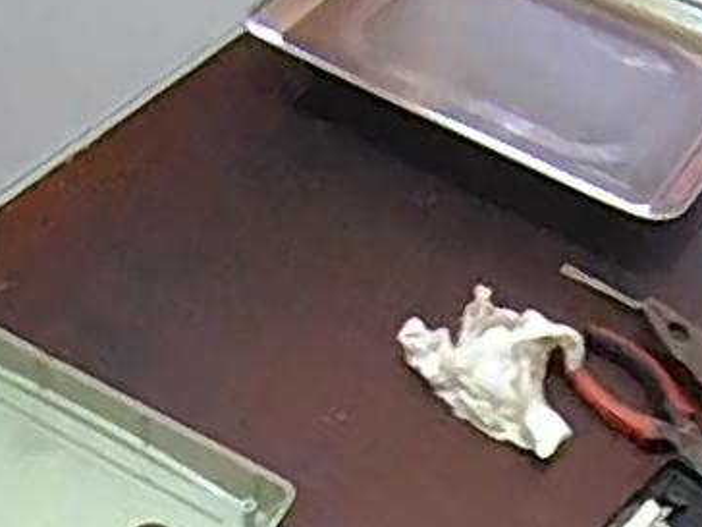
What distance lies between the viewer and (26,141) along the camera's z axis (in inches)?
52.09

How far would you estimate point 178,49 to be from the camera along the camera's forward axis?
54.88 inches

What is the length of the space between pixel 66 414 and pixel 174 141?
0.23 meters

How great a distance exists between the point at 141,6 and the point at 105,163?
0.64 m

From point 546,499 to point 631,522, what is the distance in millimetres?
97

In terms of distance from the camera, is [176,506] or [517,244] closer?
[176,506]

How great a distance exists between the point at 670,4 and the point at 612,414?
13.84 inches

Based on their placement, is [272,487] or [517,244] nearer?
[272,487]

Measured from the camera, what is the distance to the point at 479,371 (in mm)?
663

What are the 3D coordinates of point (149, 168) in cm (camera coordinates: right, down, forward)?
(-13.6, -6.4, 78.2)

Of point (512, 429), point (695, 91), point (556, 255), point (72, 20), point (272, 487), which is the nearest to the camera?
point (272, 487)

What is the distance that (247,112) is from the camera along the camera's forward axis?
807 mm

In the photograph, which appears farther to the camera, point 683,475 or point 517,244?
point 517,244

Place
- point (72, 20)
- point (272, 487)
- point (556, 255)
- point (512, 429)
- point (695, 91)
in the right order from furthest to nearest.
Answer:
point (72, 20) > point (695, 91) > point (556, 255) > point (512, 429) > point (272, 487)

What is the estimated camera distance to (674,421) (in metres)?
0.65

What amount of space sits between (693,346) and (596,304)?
0.226ft

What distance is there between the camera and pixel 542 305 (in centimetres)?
72.3

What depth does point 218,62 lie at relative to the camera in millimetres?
810

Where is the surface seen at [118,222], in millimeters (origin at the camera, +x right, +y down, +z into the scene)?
(-153, -27, 763)

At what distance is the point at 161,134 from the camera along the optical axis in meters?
0.79

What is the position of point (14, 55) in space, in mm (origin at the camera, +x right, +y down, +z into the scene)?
(-379, -235, 1306)

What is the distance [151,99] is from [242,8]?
664mm

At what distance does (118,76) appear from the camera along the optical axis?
1.37 m
